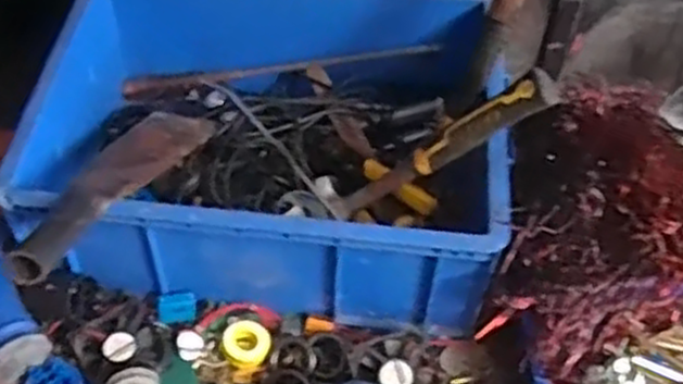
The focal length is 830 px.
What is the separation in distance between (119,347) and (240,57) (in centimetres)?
41.7

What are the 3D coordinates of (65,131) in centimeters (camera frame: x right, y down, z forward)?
(-29.7, -6.6, 87.8)

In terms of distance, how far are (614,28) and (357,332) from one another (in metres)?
0.82

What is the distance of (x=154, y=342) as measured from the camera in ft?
2.73

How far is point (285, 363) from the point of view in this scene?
0.84 meters

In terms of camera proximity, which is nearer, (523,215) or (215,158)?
(523,215)

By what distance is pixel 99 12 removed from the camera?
94.9 centimetres

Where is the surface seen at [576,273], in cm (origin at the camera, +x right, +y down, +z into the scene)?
(21.1, 7.3, 76.7)

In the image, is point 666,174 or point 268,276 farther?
point 268,276

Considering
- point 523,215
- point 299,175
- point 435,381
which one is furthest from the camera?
point 299,175

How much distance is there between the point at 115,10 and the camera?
0.99 metres

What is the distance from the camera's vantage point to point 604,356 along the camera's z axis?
78.8cm

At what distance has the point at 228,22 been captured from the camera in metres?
1.04

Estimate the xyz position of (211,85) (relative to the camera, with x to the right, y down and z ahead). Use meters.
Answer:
(-0.165, -0.135, 1.043)

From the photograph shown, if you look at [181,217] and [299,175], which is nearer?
[181,217]

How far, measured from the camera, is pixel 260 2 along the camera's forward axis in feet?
3.36

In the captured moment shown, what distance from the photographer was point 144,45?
1.05 metres

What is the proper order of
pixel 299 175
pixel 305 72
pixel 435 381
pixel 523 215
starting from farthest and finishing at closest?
pixel 305 72
pixel 299 175
pixel 435 381
pixel 523 215

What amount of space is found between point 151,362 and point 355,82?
0.41m

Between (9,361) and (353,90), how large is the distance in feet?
1.62

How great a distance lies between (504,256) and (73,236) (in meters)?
0.37

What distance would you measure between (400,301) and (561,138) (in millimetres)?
222

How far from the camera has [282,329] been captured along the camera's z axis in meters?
0.86
